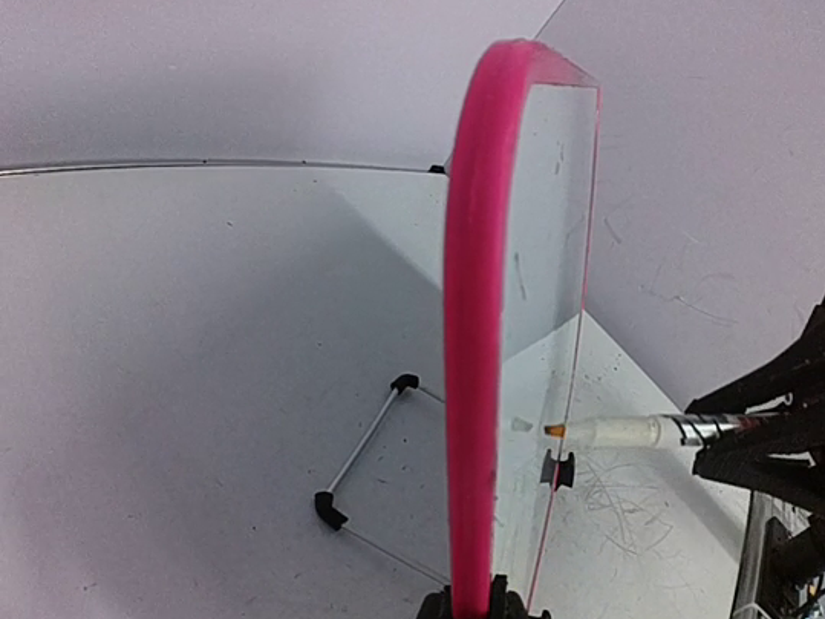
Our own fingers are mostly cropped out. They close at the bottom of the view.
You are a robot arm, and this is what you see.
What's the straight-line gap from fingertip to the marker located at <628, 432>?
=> About 0.07 meters.
